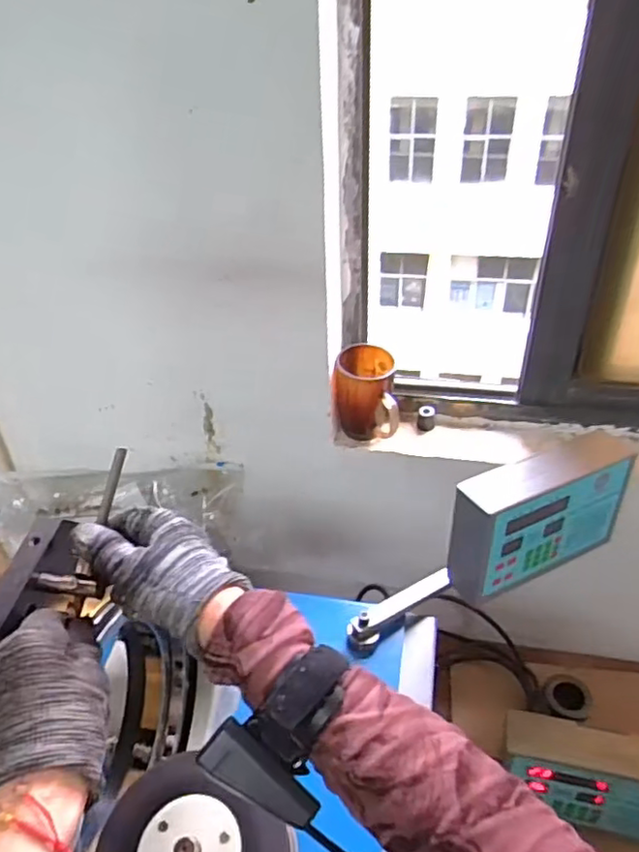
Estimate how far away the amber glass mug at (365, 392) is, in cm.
84.9
